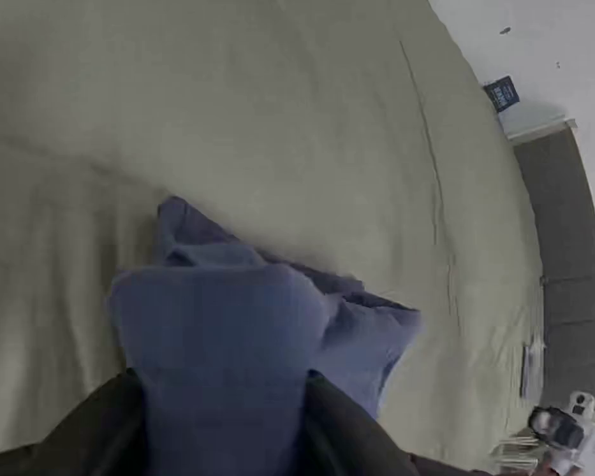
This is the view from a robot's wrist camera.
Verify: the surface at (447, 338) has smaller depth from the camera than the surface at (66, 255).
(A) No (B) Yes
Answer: (A)
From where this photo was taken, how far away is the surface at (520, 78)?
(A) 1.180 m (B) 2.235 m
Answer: (A)
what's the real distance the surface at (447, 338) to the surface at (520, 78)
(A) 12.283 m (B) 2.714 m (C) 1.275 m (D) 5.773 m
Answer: (C)
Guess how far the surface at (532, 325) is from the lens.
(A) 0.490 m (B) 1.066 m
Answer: (B)
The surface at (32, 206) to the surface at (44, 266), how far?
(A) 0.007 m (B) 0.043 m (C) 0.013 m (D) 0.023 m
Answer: (D)
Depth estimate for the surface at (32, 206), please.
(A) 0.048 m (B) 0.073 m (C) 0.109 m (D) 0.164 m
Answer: (C)
